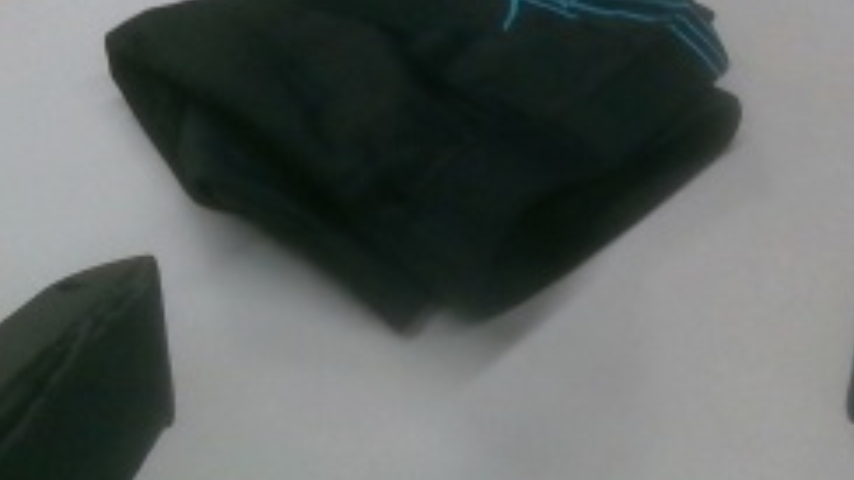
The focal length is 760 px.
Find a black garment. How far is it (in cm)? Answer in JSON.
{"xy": [442, 106], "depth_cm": 22.7}
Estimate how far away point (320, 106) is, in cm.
22.5
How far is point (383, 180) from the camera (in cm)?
20.3
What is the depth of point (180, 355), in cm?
19.9
